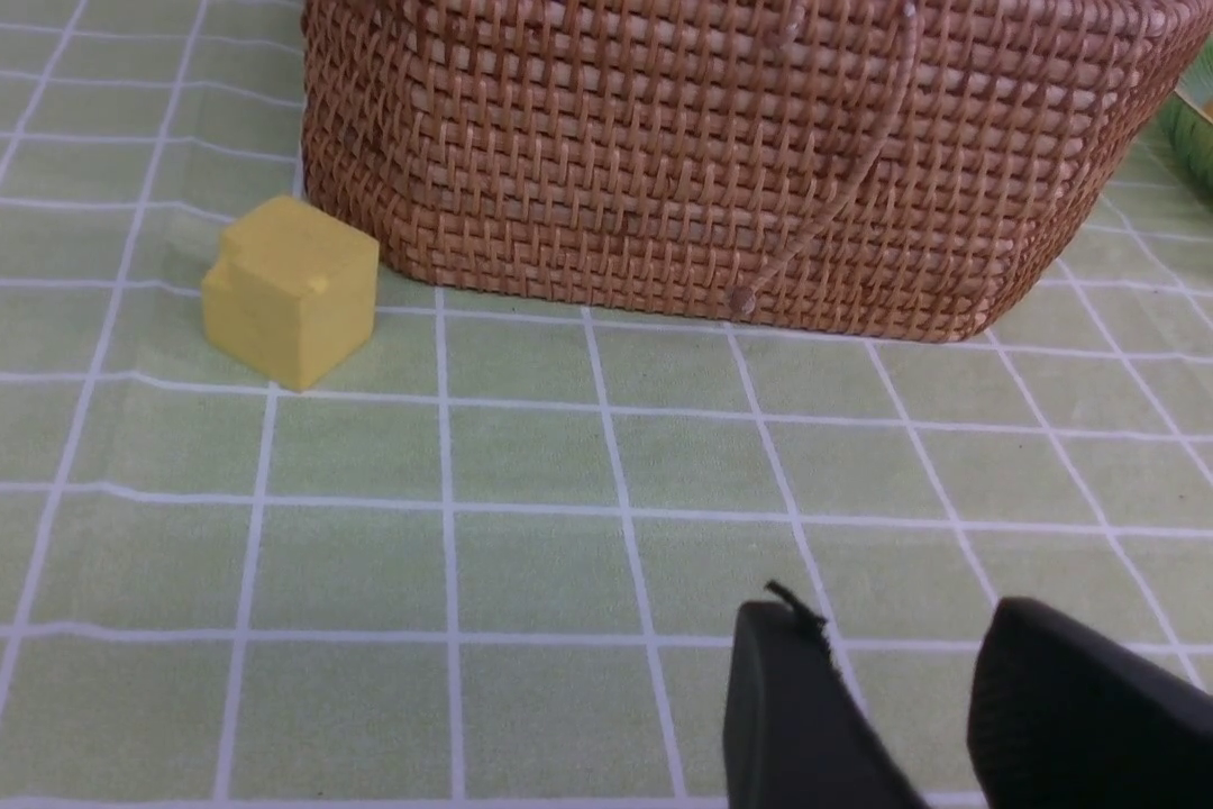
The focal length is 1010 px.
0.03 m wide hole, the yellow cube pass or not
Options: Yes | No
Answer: No
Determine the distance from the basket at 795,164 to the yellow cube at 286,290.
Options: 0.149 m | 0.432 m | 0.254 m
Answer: 0.149 m
